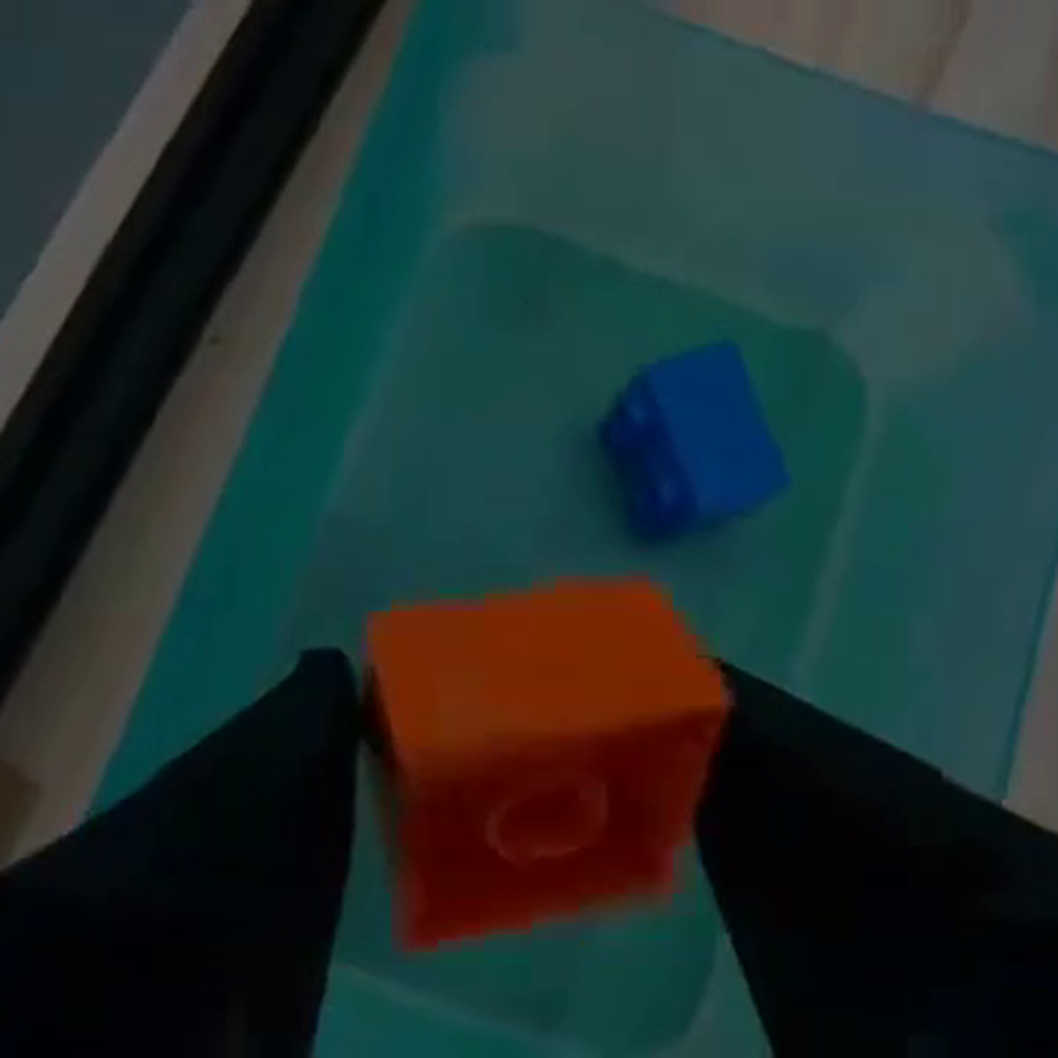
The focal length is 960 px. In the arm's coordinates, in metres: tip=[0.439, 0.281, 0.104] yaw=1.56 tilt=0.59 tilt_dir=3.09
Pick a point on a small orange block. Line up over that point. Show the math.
Small orange block: pixel (545, 747)
Going straight down, the gripper lands at: (532, 703)
Offset right in the picture ≈ -0.002 m
Offset up in the picture ≈ -0.005 m
Picture right, in the arm's axes = (cos(yaw), sin(yaw)) = (cos(1.56), sin(1.56)) = (0.011, 1.000)
Picture up, in the arm's axes = (-sin(yaw), cos(yaw)) = (-1.000, 0.011)
Move = offset right × picture right + offset up × picture up = -0.002 × (0.011, 1.000) + (-0.005) × (-1.000, 0.011) = (0.005, -0.002) m
Goal = tip + move = (0.439, 0.281) + (0.005, -0.002) = (0.444, 0.279) m
Distance to move = √(0.005² + (-0.002)²) = 0.005 m
Lined up already (within 0.02 m)? 0.005 < 0.02, so yes
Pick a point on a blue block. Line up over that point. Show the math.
Blue block: pixel (695, 442)
Going straight down, the gripper lands at: (532, 703)
Offset right in the picture ≈ 0.038 m
Offset up in the picture ≈ 0.053 m
Picture right, in the arm's axes = (cos(yaw), sin(yaw)) = (cos(1.56), sin(1.56)) = (0.011, 1.000)
Picture up, in the arm's axes = (-sin(yaw), cos(yaw)) = (-1.000, 0.011)
Move = offset right × picture right + offset up × picture up = 0.038 × (0.011, 1.000) + 0.053 × (-1.000, 0.011) = (-0.053, 0.039) m
Goal = tip + move = (0.439, 0.281) + (-0.053, 0.039) = (0.386, 0.320) m
Distance to move = √((-0.053)² + 0.039²) = 0.066 m
Lined up already (within 0.02 m)? 0.066 ≥ 0.02, so no
